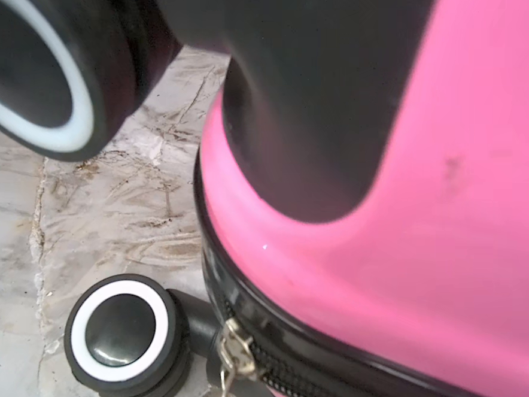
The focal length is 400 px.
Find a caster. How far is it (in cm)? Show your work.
Position in the image: (127, 327)
Edge pixels: (76, 303), (185, 378)
Span in pixels = sqrt((185 - 76)**2 + (378 - 303)**2) = 132 px
Actual span ~ 6.5 cm
Distance = focal length * actual span / span in pixels = 400 * 6.5 / 132 = 19.7 cm
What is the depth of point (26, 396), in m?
0.221
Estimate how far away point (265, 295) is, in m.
0.095
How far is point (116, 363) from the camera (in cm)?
18.5
